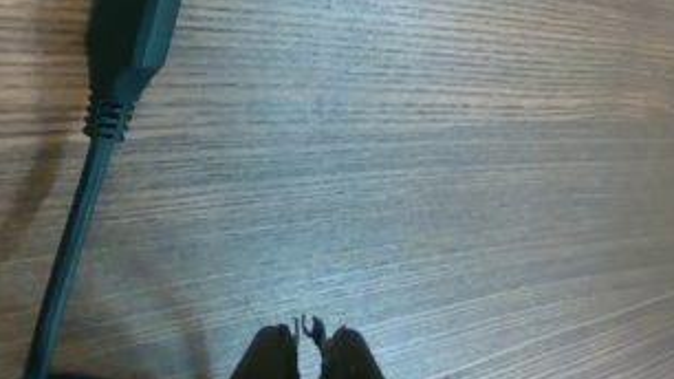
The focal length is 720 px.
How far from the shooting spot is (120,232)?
0.652 feet

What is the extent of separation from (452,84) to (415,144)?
26 millimetres

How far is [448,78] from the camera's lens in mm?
260

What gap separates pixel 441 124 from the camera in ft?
0.876

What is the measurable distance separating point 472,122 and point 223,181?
110 mm

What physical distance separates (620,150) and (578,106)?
55 millimetres

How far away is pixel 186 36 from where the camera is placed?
0.617 ft

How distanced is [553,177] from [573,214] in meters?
0.034

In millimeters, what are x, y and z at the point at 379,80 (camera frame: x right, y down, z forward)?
(14, -37, 239)

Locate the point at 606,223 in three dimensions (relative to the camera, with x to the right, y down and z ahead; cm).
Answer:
(13.9, 1.7, 37.8)

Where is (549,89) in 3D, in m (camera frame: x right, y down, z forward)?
(0.090, -0.043, 0.303)

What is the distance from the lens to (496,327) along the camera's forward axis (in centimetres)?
34.6

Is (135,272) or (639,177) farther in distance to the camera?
(639,177)

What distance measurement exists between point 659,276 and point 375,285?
248mm

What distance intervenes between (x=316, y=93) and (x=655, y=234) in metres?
0.281

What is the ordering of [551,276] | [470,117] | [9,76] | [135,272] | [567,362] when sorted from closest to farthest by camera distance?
[9,76] < [135,272] < [470,117] < [551,276] < [567,362]

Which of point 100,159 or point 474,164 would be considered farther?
point 474,164

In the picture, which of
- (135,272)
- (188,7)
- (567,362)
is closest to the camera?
(188,7)

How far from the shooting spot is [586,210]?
360 millimetres

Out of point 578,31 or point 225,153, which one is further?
point 578,31

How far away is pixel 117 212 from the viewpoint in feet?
0.643

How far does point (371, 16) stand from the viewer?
226mm

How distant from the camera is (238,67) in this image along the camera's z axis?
7.97 inches
